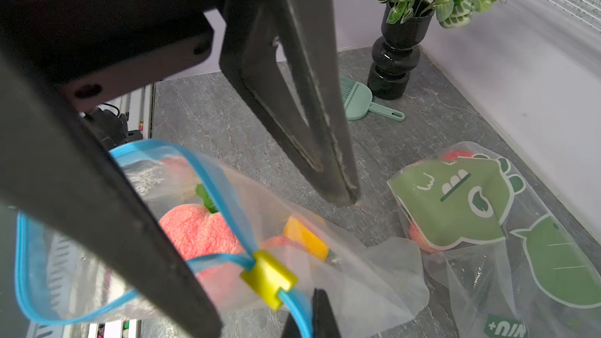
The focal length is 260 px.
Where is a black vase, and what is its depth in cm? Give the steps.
Pixel: (395, 53)
Edge pixels: (373, 44), (419, 58)
Apparent span = √((419 − 373)² + (58 − 44)²) = 48 px
Real span ≈ 10.0 cm
Depth = focal length × real span / apparent span = 260 × 10.0 / 48 = 54.2 cm
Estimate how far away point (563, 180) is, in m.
0.490
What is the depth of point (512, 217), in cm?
36.5
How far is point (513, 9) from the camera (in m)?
0.527
